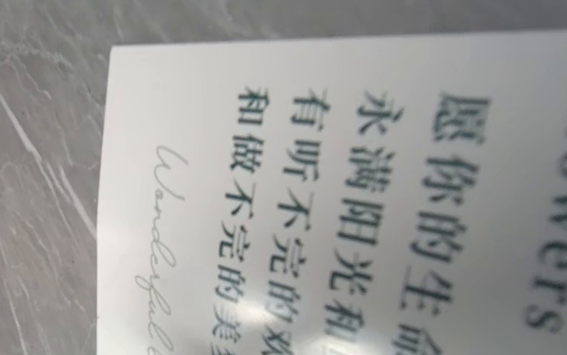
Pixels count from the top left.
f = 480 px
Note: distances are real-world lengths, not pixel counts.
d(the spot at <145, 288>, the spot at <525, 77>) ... 3.5 inches
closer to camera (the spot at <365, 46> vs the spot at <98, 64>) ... The spot at <365, 46>
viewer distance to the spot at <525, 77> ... 3.4 inches
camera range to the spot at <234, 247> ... 4.3 inches
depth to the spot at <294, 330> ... 4.0 inches
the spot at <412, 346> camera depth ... 3.7 inches
